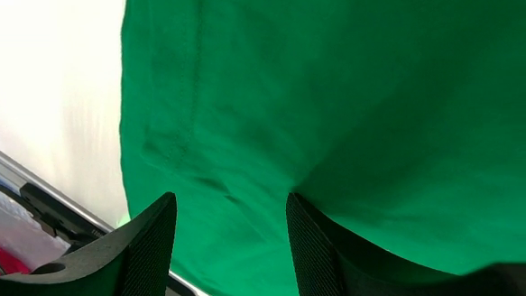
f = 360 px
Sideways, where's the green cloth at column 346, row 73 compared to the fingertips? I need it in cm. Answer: right by 3.6cm
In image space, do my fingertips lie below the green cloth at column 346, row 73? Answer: yes
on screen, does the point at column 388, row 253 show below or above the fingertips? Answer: below
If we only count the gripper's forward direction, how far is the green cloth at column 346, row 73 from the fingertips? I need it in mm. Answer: 7mm
